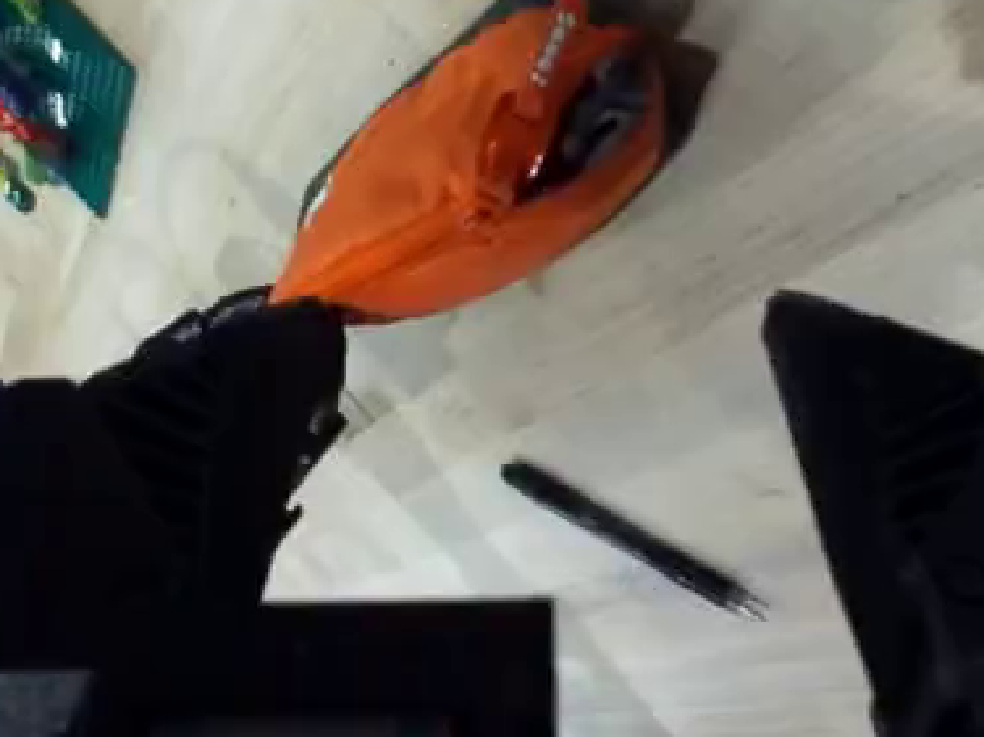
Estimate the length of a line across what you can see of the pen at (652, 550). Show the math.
Physical size ≈ 14.4 cm
Endpoints: (504, 465), (763, 614)
Apparent size = √((763 - 504)² + (614 - 465)²) = 299 px
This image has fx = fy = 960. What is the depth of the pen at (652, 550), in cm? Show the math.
Depth = focal length × physical size / apparent size = 960 × 14.4 / 299 = 46.2 cm
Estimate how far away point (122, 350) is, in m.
0.751
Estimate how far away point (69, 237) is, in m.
0.698
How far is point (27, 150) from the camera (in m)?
0.580
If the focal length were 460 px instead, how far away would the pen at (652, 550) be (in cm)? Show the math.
Depth = focal length × physical size / apparent size = 460 × 14.4 / 299 = 22.2 cm
